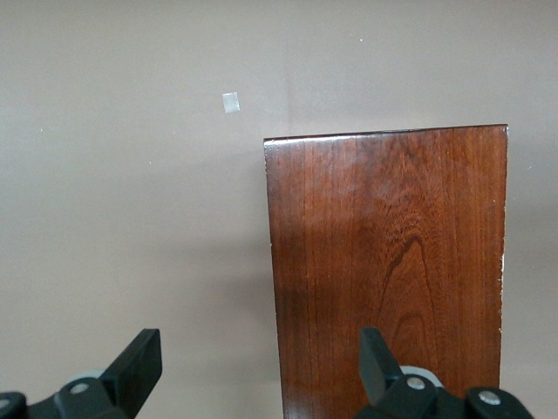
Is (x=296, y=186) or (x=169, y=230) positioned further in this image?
(x=169, y=230)

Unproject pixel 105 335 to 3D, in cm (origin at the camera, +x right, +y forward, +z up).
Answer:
(-31.9, 60.5, -22.0)

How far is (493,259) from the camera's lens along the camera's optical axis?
0.372 meters

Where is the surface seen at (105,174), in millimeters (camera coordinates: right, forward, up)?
(-295, 564, 66)

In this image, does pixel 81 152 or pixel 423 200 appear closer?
pixel 423 200

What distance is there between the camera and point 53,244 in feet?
1.907

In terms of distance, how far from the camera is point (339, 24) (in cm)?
53.2

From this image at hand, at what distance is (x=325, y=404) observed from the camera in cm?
39.7

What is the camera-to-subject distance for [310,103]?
549 mm

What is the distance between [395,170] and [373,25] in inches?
12.15

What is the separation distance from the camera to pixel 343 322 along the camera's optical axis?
38.1 centimetres

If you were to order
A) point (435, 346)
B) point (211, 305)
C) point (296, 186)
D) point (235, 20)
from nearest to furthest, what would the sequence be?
point (296, 186)
point (435, 346)
point (235, 20)
point (211, 305)

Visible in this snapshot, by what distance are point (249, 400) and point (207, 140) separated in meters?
0.476

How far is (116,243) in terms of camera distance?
0.581 metres

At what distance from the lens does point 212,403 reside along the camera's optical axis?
62.5 cm

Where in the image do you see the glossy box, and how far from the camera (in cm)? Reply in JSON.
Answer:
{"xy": [387, 261], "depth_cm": 37.1}

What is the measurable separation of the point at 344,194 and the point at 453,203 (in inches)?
4.68

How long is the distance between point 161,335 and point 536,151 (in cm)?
72.0

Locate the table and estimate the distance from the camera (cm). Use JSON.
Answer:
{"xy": [113, 191], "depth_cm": 56.8}
